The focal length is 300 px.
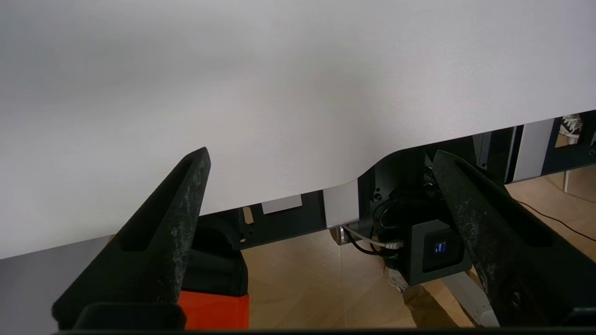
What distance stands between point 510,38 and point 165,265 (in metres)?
0.320

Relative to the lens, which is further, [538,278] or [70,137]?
[70,137]

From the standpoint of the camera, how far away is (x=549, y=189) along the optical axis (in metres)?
1.219

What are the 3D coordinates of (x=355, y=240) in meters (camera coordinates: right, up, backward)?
(0.097, -0.120, -0.506)

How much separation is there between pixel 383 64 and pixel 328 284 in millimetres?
1086

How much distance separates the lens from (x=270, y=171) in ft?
0.878

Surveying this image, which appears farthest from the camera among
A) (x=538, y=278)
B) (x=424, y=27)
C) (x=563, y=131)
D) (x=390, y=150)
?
(x=563, y=131)

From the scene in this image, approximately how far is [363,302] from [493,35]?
1224 mm

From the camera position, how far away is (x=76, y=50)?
7.82 inches

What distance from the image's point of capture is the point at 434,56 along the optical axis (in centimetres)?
25.4

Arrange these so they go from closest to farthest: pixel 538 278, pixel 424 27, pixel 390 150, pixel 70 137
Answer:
pixel 538 278
pixel 70 137
pixel 424 27
pixel 390 150

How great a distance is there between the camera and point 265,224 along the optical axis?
410 millimetres

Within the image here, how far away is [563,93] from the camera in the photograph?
0.299 meters

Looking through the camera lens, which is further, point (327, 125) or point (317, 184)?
point (317, 184)

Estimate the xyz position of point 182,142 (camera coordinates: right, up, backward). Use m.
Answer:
(-0.092, 0.022, -0.240)

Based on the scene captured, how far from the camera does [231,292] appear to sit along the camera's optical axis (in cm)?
24.2

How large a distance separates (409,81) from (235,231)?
22.2cm

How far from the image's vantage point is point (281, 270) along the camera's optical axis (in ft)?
3.639

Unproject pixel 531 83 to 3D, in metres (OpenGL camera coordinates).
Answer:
(0.226, 0.082, -0.286)

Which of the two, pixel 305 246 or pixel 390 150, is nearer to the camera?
pixel 390 150

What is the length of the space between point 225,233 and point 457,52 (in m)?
0.271

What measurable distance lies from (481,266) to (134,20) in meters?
0.236

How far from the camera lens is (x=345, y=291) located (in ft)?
4.002
